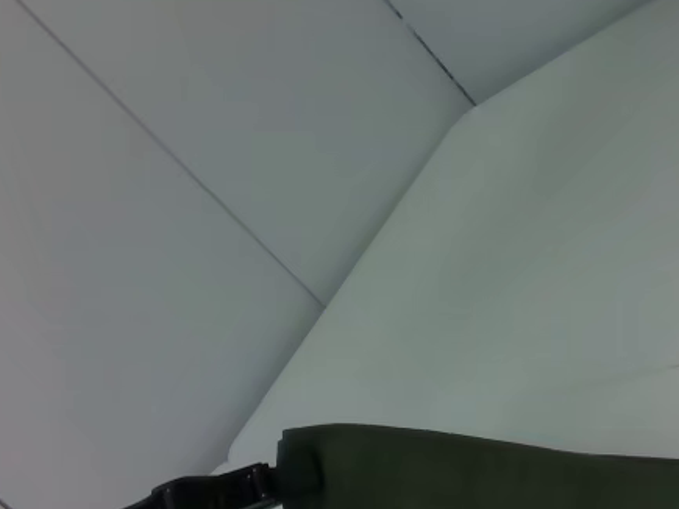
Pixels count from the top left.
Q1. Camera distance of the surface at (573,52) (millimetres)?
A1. ~1096 millimetres

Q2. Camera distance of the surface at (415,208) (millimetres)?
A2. ~1101 millimetres

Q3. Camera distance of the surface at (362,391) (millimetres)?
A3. ~809 millimetres

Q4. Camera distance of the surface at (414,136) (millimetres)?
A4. ~1229 millimetres

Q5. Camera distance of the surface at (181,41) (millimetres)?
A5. ~1072 millimetres

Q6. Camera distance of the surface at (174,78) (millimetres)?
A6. ~1059 millimetres

